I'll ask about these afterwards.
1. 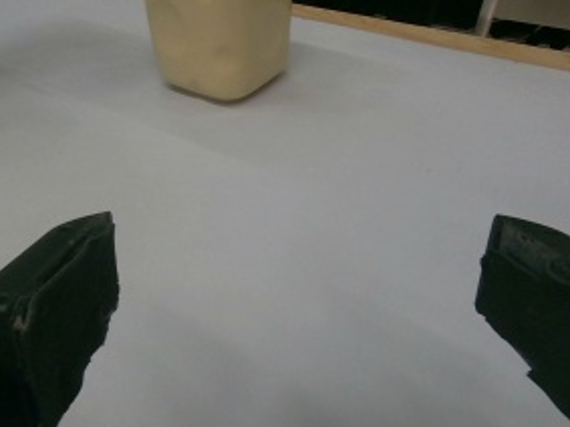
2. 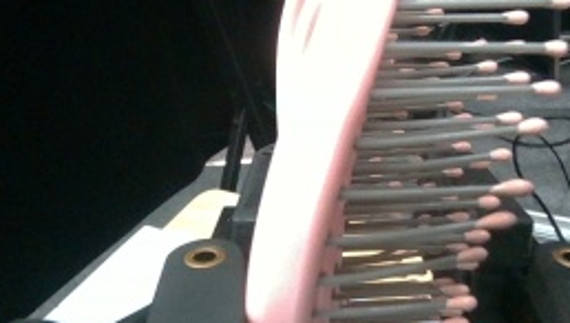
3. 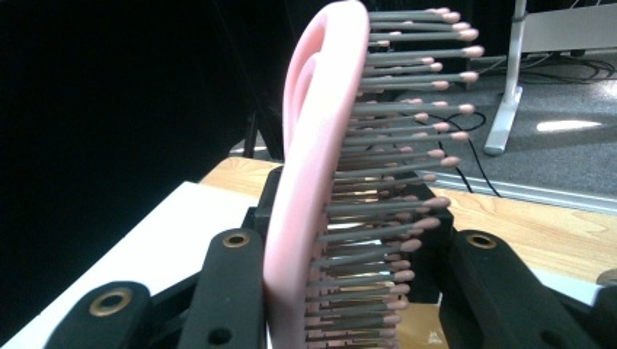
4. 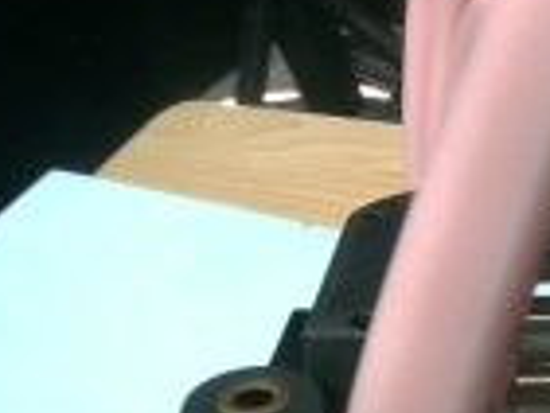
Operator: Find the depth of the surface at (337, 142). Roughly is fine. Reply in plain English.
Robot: Somewhere near 47 centimetres.
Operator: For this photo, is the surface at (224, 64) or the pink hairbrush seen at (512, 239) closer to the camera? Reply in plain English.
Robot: That would be the pink hairbrush seen at (512, 239).
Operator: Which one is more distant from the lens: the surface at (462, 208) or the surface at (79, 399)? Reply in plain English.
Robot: Probably the surface at (79, 399).
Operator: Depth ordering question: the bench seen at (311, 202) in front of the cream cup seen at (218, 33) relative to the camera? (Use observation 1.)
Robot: Yes
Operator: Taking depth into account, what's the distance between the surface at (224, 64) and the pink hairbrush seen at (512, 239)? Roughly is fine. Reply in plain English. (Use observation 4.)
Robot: Around 153 centimetres, point to point.
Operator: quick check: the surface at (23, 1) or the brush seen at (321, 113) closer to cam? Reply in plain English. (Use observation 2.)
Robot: The brush seen at (321, 113) is closer.
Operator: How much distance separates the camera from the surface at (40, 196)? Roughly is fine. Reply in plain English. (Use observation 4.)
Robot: I'd estimate 51 centimetres.
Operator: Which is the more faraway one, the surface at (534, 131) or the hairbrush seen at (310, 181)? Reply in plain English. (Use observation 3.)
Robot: My answer is the surface at (534, 131).
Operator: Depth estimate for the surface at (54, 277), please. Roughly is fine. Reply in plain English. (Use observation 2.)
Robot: The camera is 121 centimetres from the surface at (54, 277).
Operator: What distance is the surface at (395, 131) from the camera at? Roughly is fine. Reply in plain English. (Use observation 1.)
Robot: 29 centimetres or so.
